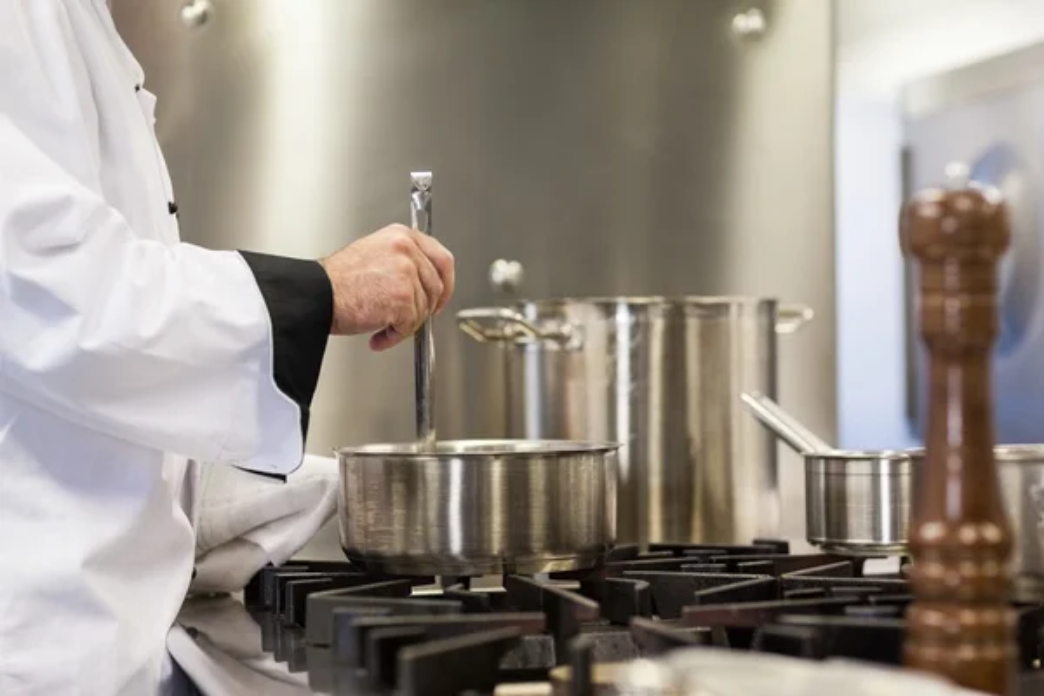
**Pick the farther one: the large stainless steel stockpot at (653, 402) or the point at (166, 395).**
large stainless steel stockpot at (653, 402)

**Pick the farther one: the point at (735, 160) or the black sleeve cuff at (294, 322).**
point at (735, 160)

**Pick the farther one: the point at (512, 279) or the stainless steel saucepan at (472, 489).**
point at (512, 279)

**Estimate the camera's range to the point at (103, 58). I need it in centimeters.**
192.5

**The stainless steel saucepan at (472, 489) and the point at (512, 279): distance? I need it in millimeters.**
859

